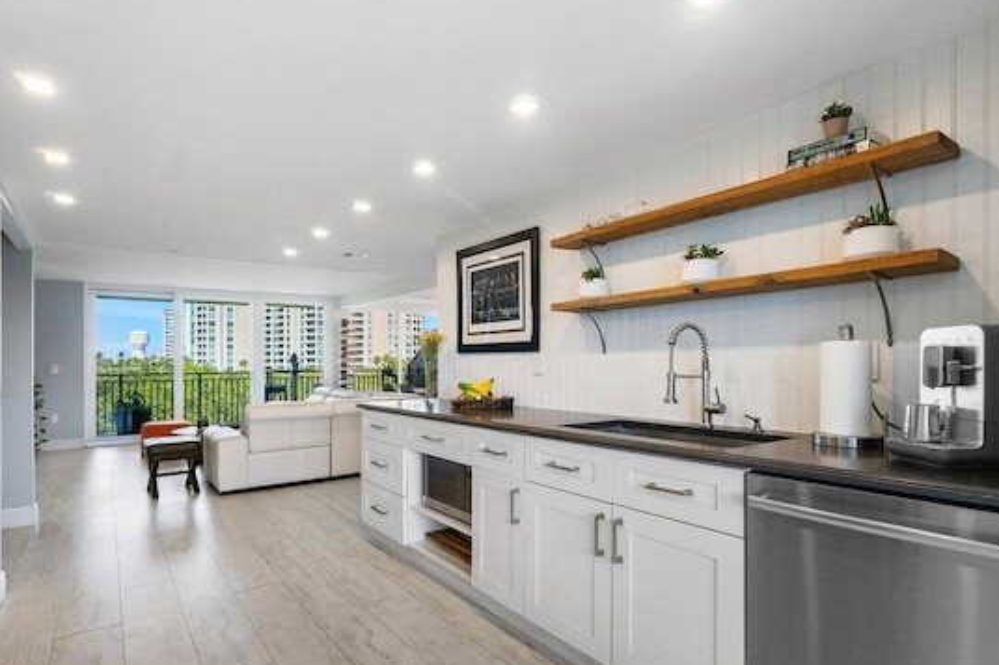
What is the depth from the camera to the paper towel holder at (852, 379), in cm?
172.3
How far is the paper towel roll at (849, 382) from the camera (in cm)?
176.1
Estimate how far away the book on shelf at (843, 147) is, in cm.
194.9
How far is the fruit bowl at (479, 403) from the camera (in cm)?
350.6
